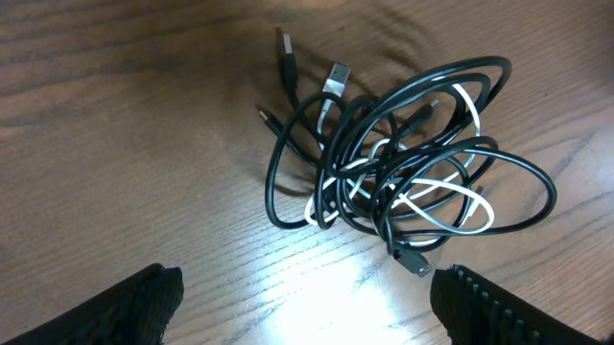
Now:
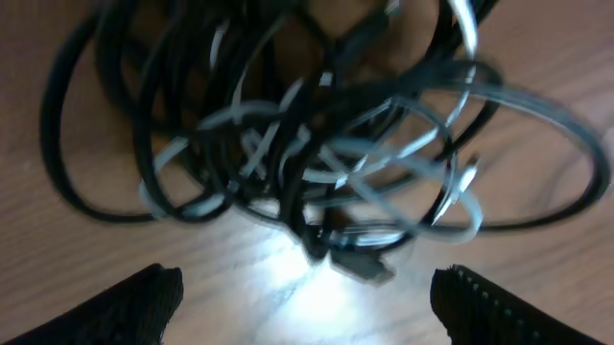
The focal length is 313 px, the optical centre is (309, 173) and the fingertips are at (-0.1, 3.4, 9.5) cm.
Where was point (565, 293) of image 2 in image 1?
[549, 287]
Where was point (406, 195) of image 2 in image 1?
[440, 211]
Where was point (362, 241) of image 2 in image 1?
[417, 241]
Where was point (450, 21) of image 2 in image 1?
[464, 109]
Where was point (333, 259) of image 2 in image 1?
[394, 257]
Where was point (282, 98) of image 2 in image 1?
[368, 157]
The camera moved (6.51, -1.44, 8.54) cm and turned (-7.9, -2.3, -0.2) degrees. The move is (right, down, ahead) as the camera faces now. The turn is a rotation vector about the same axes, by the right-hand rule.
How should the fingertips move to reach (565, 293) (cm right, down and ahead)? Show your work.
Match in image 1: (549, 287)
Lens distortion: small
Without the rotation = (549, 287) rotated by (7.9, 2.3, 0.2) degrees = (559, 244)
Disparity in y = 244 - 293 = -49 px
Pixels from centre = 244 - 173 = 71 px
Depth = (focal length * move down - pixels from centre * move ahead) / disparity = (313 * (-1.44) - 71 * 8.54) / (-49) = (-450.72 - 606.34) / (-49) = -1057.06 / (-49) = 21.6 cm
Right of the camera: about 17.9 cm
Down from the camera: about 8.5 cm
From the fingertips = (right, down, depth) - fingertips = (17.9, 8.5, 21.6) - (-0.1, 3.4, 9.5) = (18.0, 5.1, 12.1) cm
Is that point where the fingertips would close? no
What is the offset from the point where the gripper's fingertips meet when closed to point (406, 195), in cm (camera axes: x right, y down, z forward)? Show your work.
Match in image 1: (440, 211)
Lens distortion: small
Without the rotation = (440, 211) rotated by (7.9, 2.3, 0.2) degrees = (454, 168)
Disparity in x = 454 - 406 = 48 px
Pixels from centre = 454 - 309 = 145 px
Depth = (focal length * move right - pixels from centre * move ahead) / disparity = (313 * 6.51 - 145 * 8.54) / 48 = (2037.63 - 1238.3) / 48 = 799.33 / 48 = 16.7 cm
Right of the camera = (x - centre x) * depth / focal length = (406 - 309) * 16.7 / 313 = 5.2 cm
Down from the camera = (y - centre y) * depth / focal length = (195 - 173) * 16.7 / 313 = 1.2 cm
From the fingertips = (right, down, depth) - fingertips = (5.2, 1.2, 16.7) - (-0.1, 3.4, 9.5) = (5.3, -2.2, 7.2) cm
Is that point where the fingertips would close? no
